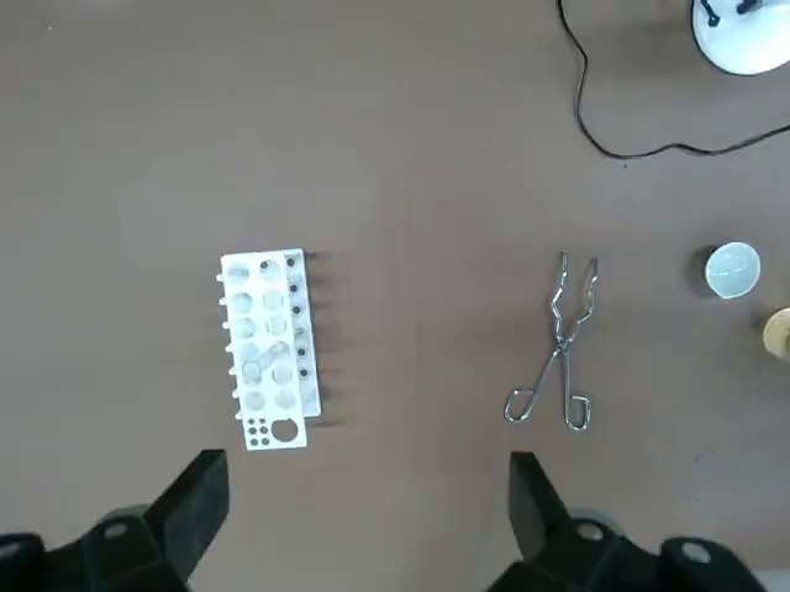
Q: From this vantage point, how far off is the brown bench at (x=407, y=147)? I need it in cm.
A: About 58.2 centimeters.
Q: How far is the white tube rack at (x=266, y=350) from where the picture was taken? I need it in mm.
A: Approximately 527 millimeters.
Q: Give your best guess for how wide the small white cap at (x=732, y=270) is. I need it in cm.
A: Something like 6.8 centimeters.
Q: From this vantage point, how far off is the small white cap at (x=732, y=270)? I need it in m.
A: That's 0.576 meters.
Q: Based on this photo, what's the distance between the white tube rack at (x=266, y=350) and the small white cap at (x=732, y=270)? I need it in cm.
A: I get 56.1 centimeters.
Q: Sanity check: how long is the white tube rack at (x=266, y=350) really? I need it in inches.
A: Best guess, 8.8 inches.
